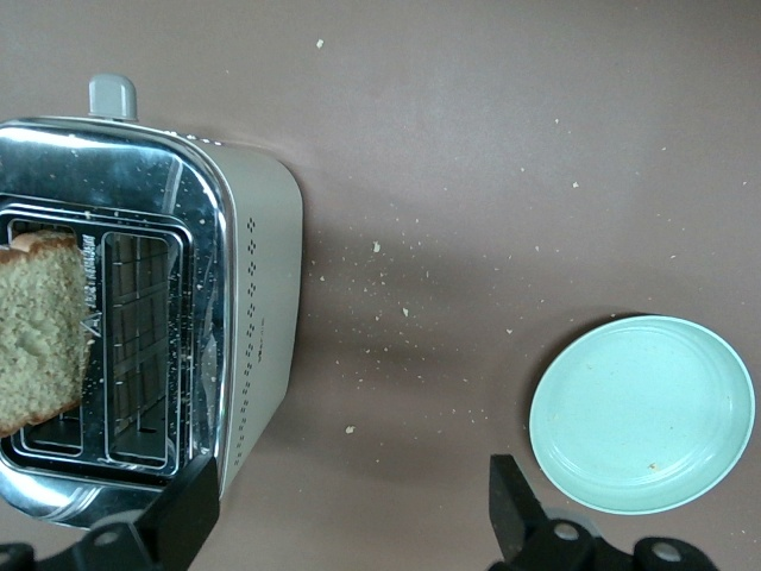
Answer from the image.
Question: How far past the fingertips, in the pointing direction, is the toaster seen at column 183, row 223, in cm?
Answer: 8.2 cm

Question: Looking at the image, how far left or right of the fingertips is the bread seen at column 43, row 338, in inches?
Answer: left: 7.1 in

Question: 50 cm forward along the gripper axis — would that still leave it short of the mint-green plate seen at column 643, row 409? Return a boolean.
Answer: false

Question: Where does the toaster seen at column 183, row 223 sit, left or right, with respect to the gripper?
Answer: left

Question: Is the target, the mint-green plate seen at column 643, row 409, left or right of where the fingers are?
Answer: right

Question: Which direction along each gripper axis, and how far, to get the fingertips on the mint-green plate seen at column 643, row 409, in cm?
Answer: right: 25.7 cm, then down: 7.5 cm, then forward: 26.7 cm

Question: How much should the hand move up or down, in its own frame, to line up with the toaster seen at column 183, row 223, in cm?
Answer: up: 9.0 cm

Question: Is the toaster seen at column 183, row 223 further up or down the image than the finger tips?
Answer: up

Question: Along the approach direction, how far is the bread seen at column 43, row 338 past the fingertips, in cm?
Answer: 9.2 cm

